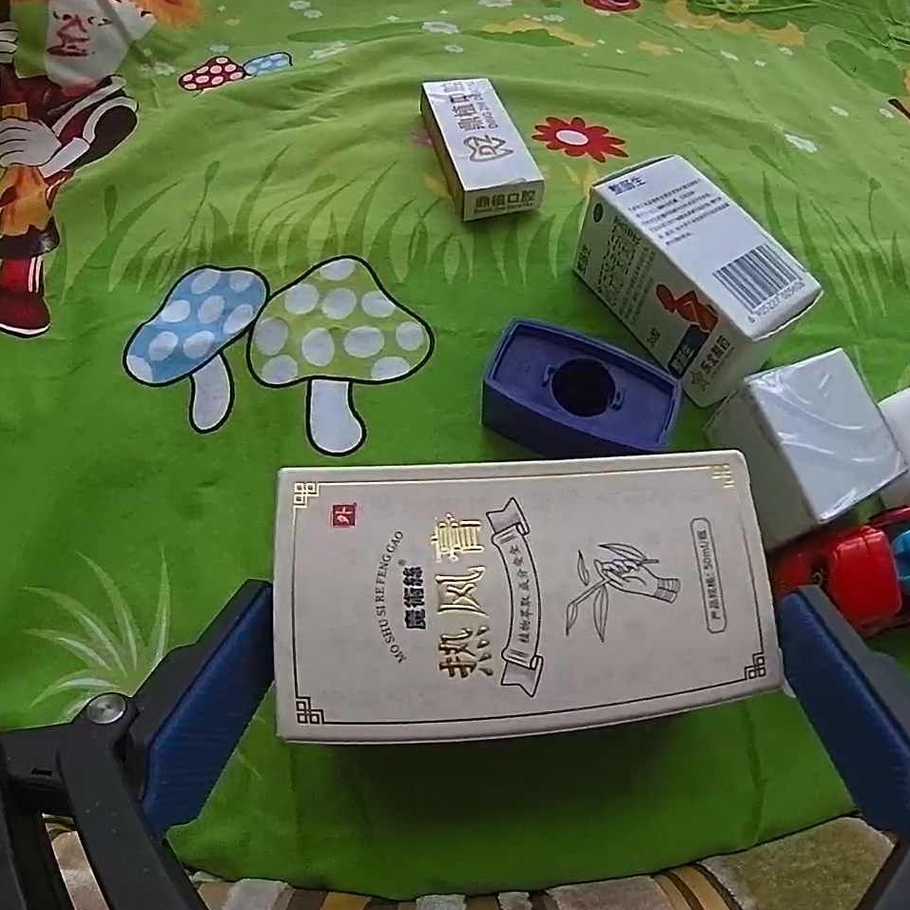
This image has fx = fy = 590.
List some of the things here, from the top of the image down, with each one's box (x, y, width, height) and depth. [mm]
- small white box: [421, 79, 124, 143]; 196 mm
- small white box: [574, 155, 248, 251]; 151 mm
- blue plastic object: [482, 319, 199, 138]; 150 mm
- small white box: [705, 349, 200, 201]; 142 mm
- blue plastic object: [139, 587, 135, 249]; 66 mm

